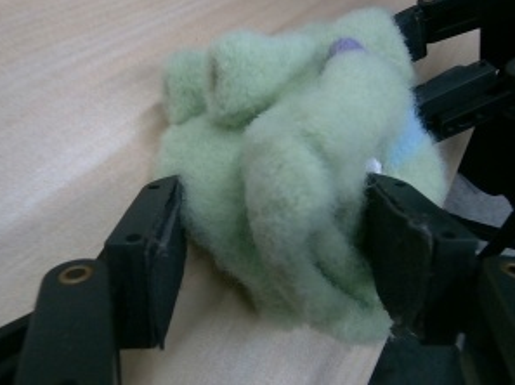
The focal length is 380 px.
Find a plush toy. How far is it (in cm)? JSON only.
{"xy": [288, 103], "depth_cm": 9.3}
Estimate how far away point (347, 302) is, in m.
0.09
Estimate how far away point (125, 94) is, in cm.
12.1
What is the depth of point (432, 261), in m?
0.07
